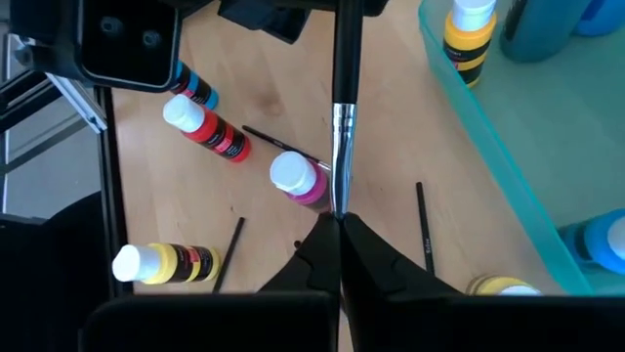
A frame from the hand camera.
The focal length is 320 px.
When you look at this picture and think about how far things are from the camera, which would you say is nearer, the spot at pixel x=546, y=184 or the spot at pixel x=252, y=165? The spot at pixel x=546, y=184
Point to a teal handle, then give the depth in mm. Not in the image
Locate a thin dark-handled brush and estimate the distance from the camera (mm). x=338, y=147, 96 millimetres
